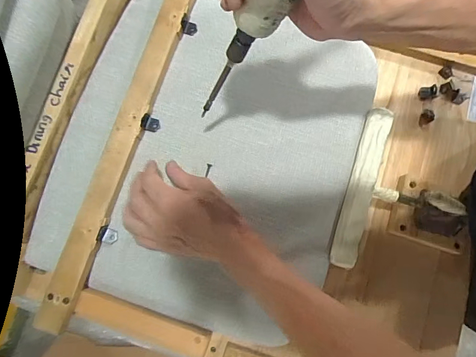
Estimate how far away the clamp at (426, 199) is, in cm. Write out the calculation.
Endpoints: (385, 109), (335, 266)
Physical size ≈ 21.8 cm
Apparent size = √((385 - 335)² + (266 - 109)²) = 165 px
Focal length ≈ 350 px
Distance = focal length · physical size / apparent size = 350 · 21.8 / 165 = 46.2 cm
